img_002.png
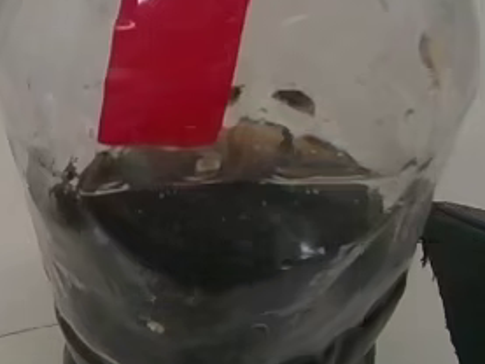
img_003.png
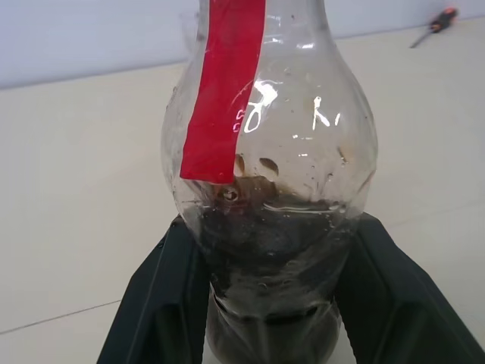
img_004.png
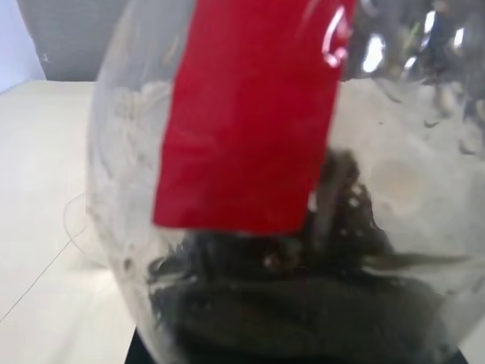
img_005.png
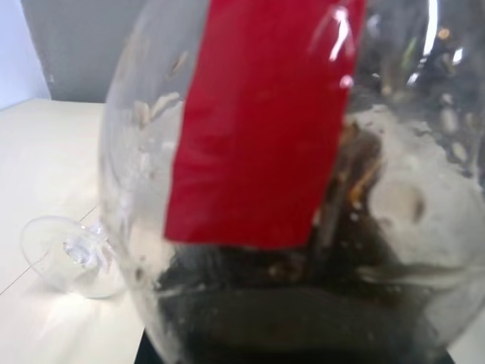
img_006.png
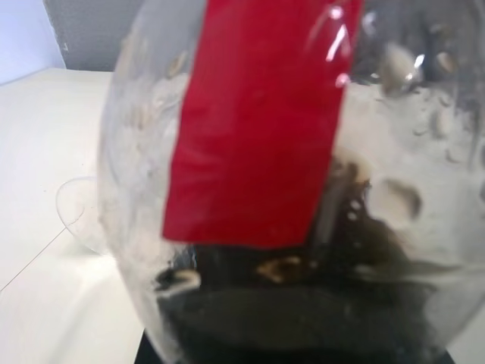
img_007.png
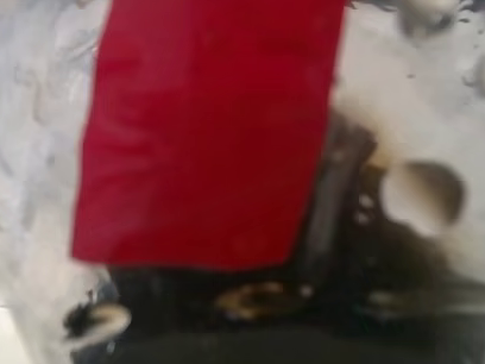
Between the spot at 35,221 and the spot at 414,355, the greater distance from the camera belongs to the spot at 35,221.
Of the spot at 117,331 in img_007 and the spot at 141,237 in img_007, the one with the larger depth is the spot at 141,237 in img_007.
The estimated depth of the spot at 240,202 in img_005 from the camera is 10.1 cm.
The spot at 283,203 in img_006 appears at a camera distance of 10.4 cm.
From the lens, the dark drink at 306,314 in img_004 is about 8.6 cm away.
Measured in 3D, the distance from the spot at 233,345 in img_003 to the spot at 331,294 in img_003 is 3.0 cm.
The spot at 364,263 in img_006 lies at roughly 10.2 cm from the camera.
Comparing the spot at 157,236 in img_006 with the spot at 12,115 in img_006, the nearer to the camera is the spot at 157,236 in img_006.
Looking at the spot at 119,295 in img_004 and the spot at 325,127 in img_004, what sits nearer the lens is the spot at 325,127 in img_004.
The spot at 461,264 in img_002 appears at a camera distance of 9.6 cm.
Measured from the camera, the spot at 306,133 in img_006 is 11.2 cm away.
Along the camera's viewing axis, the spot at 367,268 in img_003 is 6.6 cm out.
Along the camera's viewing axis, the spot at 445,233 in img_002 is 9.9 cm out.
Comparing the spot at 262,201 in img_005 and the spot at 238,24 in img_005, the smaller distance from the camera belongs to the spot at 262,201 in img_005.
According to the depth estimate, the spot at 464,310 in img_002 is 9.4 cm from the camera.
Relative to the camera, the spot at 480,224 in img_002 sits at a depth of 9.3 cm.
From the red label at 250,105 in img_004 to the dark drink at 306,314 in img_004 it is 7.3 cm.
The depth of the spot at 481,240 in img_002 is 9.1 cm.
